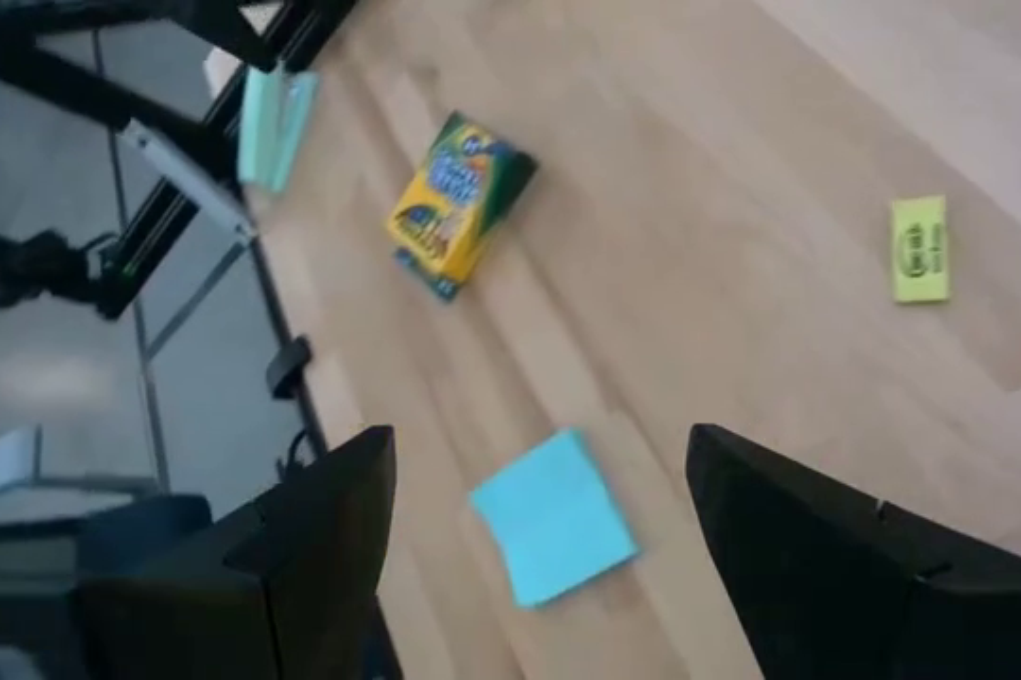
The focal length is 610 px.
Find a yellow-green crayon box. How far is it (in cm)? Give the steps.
Pixel: (475, 170)
Edge pixels: (413, 271), (497, 136)
Size in pixels = √((497 − 413)² + (271 − 136)²) = 159 px
True size ≈ 11.6 cm
Depth = focal length × true size ÷ size in pixels = 610 × 11.6 ÷ 159 = 44.5 cm
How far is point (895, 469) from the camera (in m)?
0.266
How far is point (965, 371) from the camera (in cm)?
25.7
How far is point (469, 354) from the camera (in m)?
0.418
